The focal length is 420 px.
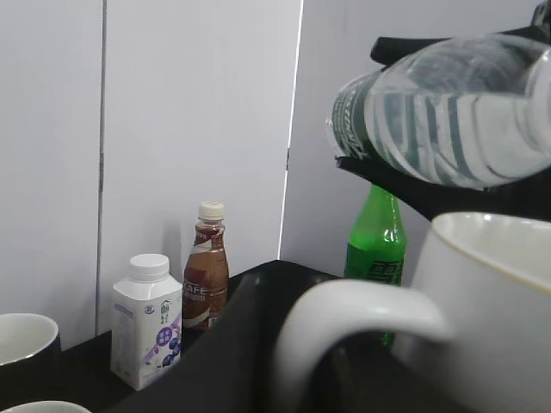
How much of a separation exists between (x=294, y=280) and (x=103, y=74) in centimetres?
45.1

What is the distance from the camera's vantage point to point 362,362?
0.074 metres

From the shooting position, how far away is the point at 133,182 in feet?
1.706

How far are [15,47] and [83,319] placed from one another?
0.296 meters

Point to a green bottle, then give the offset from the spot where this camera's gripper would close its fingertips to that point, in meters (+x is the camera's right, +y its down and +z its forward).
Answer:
(374, 244), offset (0.102, 0.020, 0.325)

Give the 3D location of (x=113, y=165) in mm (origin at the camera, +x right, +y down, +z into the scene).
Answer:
(-188, -31, 493)

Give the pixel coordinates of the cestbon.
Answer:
(448, 112)

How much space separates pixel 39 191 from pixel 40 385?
0.616ft

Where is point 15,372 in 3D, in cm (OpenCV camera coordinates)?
(-18.7, 13.0, 30.7)

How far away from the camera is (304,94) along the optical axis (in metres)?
0.812

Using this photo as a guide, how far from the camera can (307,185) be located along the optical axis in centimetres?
82.1

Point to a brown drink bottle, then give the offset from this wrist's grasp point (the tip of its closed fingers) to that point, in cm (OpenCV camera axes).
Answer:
[206, 266], offset (-8.9, 5.7, 41.0)

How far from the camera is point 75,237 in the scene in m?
0.465

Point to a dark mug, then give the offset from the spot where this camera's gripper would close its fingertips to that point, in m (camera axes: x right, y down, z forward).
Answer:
[26, 343], offset (-0.213, 0.093, 0.241)

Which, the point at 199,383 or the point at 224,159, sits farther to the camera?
the point at 224,159

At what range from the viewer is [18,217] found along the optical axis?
412 mm

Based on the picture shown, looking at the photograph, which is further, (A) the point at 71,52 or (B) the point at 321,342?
(A) the point at 71,52

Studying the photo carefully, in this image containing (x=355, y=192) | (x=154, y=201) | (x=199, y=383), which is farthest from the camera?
(x=355, y=192)

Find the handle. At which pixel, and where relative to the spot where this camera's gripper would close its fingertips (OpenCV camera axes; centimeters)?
[362,318], offset (1.3, -1.2, -4.1)

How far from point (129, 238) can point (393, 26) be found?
535 mm

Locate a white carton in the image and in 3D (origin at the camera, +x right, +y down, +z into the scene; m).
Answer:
(146,318), at (-0.125, 0.123, 0.413)

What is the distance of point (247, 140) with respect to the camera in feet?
2.321

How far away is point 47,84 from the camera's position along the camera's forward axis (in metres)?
0.416
